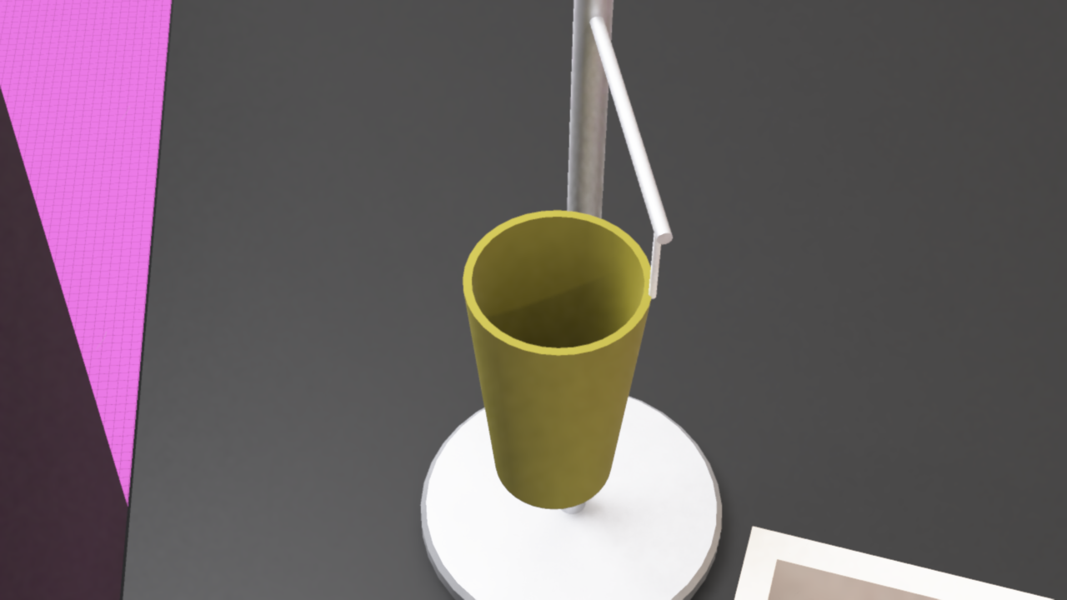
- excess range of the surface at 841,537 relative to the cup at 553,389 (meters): 0.298
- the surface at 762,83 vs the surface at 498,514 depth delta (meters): 0.224
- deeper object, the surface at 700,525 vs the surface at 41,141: surface at 41,141
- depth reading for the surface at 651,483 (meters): 0.909
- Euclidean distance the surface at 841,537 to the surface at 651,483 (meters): 0.100
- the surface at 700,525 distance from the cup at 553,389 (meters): 0.307
